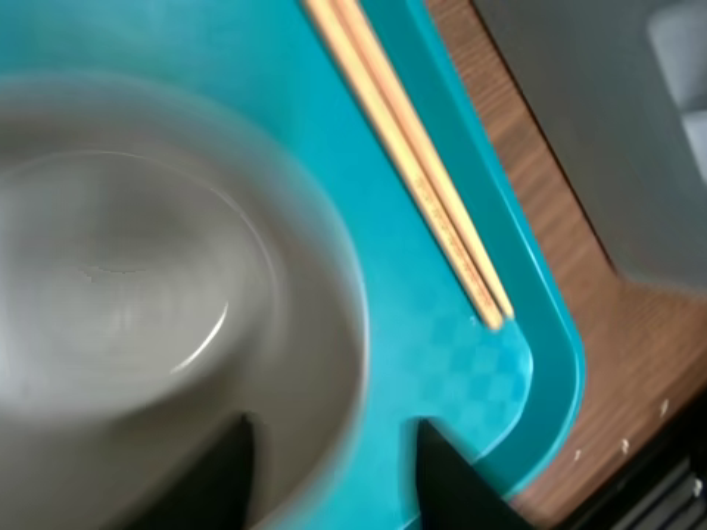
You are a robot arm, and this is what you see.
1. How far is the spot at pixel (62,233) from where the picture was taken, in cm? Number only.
12.9
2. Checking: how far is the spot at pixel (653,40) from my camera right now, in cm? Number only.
13.5
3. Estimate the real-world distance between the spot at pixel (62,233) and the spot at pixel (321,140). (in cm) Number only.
8.2
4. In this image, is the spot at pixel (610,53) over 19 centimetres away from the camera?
No.
